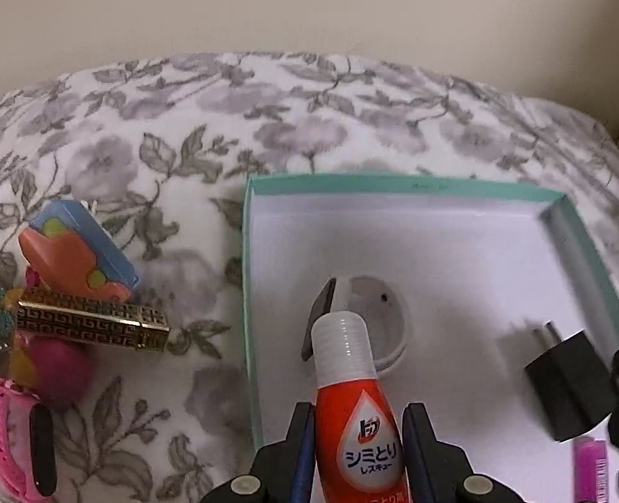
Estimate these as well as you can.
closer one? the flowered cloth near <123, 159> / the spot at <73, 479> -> the spot at <73, 479>
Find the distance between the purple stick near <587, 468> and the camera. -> about 144mm
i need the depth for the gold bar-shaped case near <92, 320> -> about 157mm
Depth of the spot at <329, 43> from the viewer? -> about 381mm
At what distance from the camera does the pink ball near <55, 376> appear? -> about 144mm
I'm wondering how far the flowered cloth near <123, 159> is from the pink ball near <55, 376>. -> about 179mm
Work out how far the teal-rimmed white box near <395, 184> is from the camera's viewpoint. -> about 232mm
